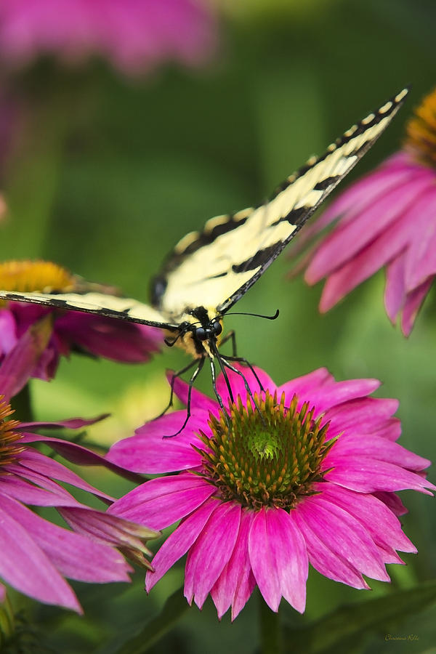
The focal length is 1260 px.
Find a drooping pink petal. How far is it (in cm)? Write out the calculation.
Location: (235, 574)
Edges: (219, 619), (248, 510)
Size in pixels = √((248 − 219)² + (619 − 510)²) = 113 px
Actual size ≈ 2.4 cm
Distance = focal length × actual size / size in pixels = 1260 × 2.4 / 113 = 26.8 cm
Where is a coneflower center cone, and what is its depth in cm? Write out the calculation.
Location: (265, 452)
Edges: (203, 461), (333, 442)
Size in pixels = √((333 − 203)² + (461 − 442)²) = 131 px
Actual size ≈ 3.1 cm
Distance = focal length × actual size / size in pixels = 1260 × 3.1 / 131 = 29.8 cm
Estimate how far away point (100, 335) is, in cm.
35.4
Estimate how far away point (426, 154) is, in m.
0.392
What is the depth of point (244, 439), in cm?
29.9
